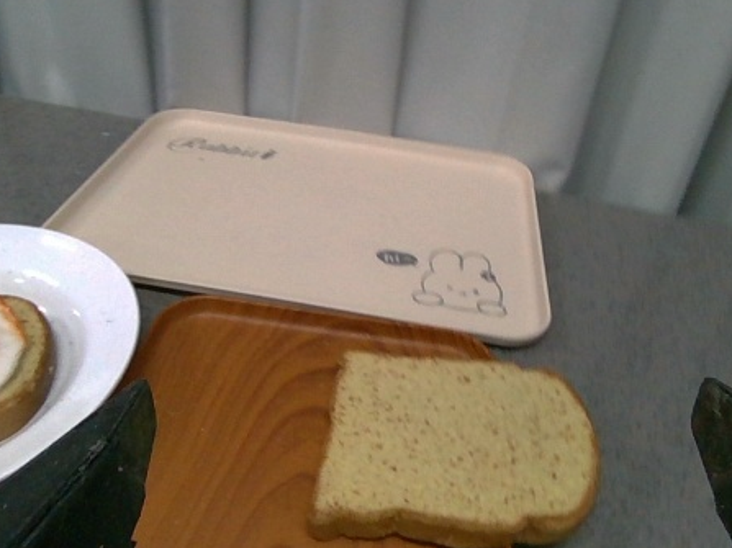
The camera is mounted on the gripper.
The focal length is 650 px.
1. Give the depth of the spot at 495,7 relative to the camera.
[A] 548 millimetres [B] 926 millimetres [C] 2642 millimetres [D] 1564 millimetres
A
2. Give the depth of the spot at 533,393 relative to the camera.
[A] 737 millimetres [B] 372 millimetres [C] 188 millimetres
B
3. Give the depth of the spot at 533,192 relative to the camera.
[A] 595 millimetres [B] 4921 millimetres [C] 2433 millimetres [D] 1203 millimetres
A
4. Give the depth of the spot at 493,205 relative to the camera.
[A] 420 millimetres [B] 591 millimetres [C] 833 millimetres [D] 298 millimetres
B
